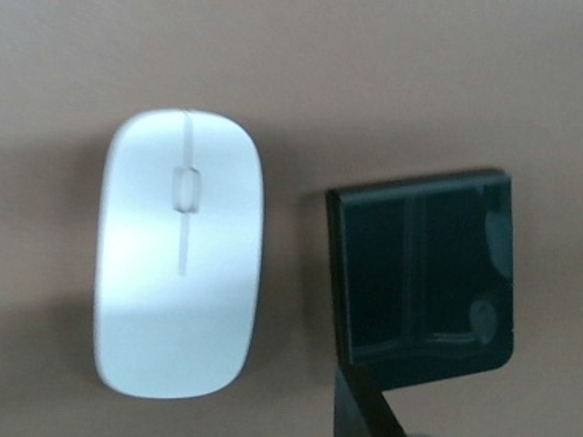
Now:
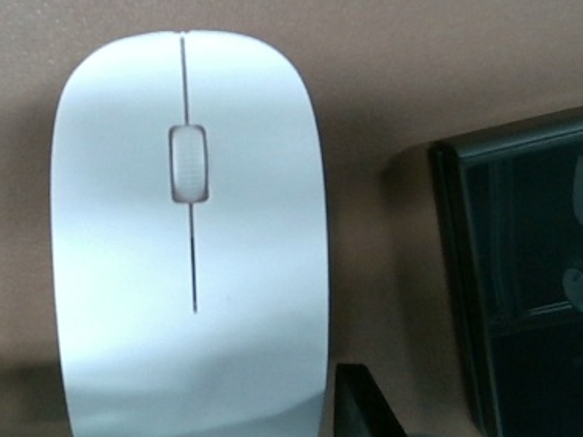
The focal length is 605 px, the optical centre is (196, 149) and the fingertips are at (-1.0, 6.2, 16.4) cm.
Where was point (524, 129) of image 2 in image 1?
[381, 186]
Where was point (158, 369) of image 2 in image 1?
[158, 308]
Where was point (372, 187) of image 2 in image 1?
[289, 212]
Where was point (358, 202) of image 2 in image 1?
[280, 221]
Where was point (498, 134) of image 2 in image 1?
[366, 189]
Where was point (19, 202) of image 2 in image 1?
[71, 203]
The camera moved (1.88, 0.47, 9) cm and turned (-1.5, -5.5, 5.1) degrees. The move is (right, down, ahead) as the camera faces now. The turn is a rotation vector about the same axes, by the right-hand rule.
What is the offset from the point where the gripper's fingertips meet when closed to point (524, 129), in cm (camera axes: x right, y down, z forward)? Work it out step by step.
Same point in image 1: (381, 186)
Lens distortion: small
Corrected for the turn = (381, 186) rotated by (1.5, 5.5, -5.1) degrees = (448, 151)
Disparity in x = 448 − 524 = -76 px
Pixels from centre = 448 − 196 = 252 px
Depth = (focal length × move right − pixels from centre × move ahead) / disparity = (605 × 1.88 − 252 × 9) / (-76) = (1137.4 − 2268) / (-76) = -1130.6 / (-76) = 14.9 cm
Right of the camera = (x − centre x) × depth / focal length = (524 − 196) × 14.9 / 605 = 8.1 cm
Down from the camera = (y − centre y) × depth / focal length = (129 − 149) × 14.9 / 605 = -0.5 cm
From the fingertips = (right, down, depth) − fingertips = (8.1, -0.5, 14.9) − (-1.0, 6.2, 16.4) = (9.1, -6.7, -1.5) cm
Would the fingertips close on that exact spot? no
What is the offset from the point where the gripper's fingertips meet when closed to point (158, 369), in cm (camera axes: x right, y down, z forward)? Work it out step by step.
Same point in image 1: (158, 308)
Lens distortion: small
Corrected for the turn = (158, 308) rotated by (1.5, 5.5, -5.1) degrees = (230, 291)
Disparity in y = 291 − 369 = -78 px
Pixels from centre = 291 − 149 = 142 px
Depth = (focal length × move down − pixels from centre × move ahead) / disparity = (605 × 0.47 − 142 × 9) / (-78) = (284.35 − 1278) / (-78) = -993.65 / (-78) = 12.7 cm
Right of the camera = (x − centre x) × depth / focal length = (158 − 196) × 12.7 / 605 = -0.8 cm
Down from the camera = (y − centre y) × depth / focal length = (369 − 149) × 12.7 / 605 = 4.6 cm
From the fingertips = (right, down, depth) − fingertips = (-0.8, 4.6, 12.7) − (-1.0, 6.2, 16.4) = (0.2, -1.6, -3.7) cm
Would the fingertips close on that exact spot? no
